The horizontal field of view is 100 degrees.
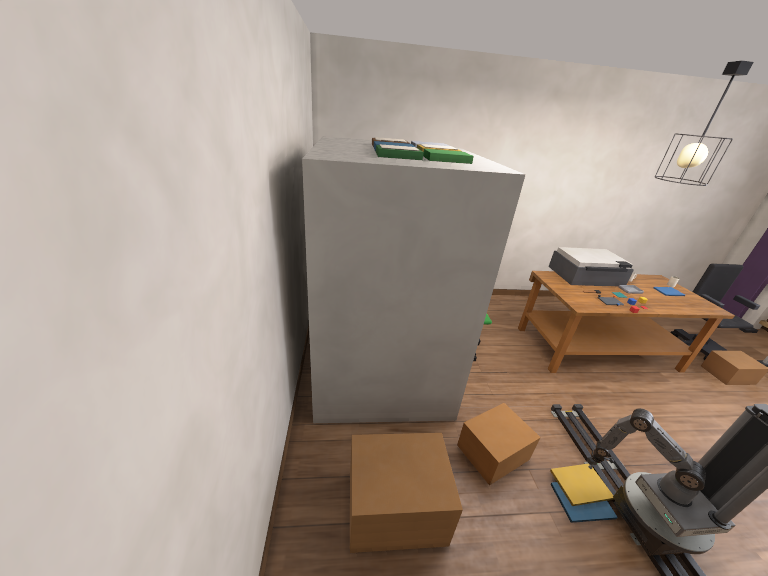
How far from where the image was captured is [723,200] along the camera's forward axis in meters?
4.189

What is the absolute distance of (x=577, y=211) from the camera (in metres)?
4.092

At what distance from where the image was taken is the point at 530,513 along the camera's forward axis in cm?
207.6

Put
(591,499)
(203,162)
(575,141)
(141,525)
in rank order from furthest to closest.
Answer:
(575,141), (591,499), (203,162), (141,525)

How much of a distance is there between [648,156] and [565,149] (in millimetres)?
1060

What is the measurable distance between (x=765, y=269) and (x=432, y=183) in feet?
17.241

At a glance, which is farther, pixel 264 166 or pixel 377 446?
pixel 377 446

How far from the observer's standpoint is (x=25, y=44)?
40.2 cm

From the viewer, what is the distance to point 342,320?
2071 millimetres

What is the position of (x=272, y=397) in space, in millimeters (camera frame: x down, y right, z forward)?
(624, -636, 1838)

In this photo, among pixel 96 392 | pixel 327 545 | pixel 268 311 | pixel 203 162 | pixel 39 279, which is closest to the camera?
pixel 39 279

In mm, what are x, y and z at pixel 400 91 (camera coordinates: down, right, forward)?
(-2000, 168, 3281)

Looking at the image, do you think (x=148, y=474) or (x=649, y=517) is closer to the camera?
(x=148, y=474)

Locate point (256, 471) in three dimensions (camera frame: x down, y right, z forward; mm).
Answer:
(876, -609, 1539)

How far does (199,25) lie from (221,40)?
0.529 feet

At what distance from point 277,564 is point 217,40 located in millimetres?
2374

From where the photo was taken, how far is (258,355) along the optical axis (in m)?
1.518

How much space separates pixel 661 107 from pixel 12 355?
16.994 ft

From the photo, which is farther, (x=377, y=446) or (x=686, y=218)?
(x=686, y=218)

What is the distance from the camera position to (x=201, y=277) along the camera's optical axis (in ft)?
2.965

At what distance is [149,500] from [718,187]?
6.095m

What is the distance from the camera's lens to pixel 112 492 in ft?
1.890

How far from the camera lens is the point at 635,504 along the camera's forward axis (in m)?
1.932
